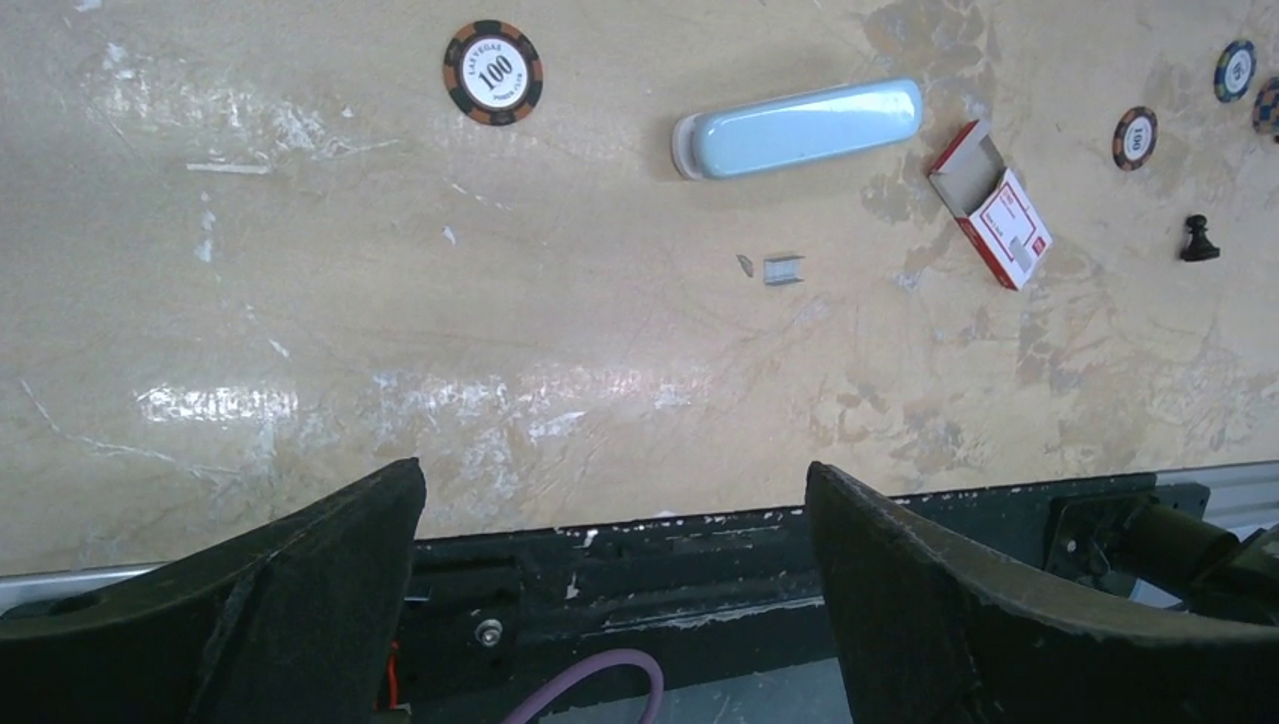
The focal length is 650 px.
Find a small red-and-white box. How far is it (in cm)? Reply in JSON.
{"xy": [970, 174], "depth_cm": 37.0}
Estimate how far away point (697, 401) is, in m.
0.345
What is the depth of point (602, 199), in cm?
29.6
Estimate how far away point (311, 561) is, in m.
0.097
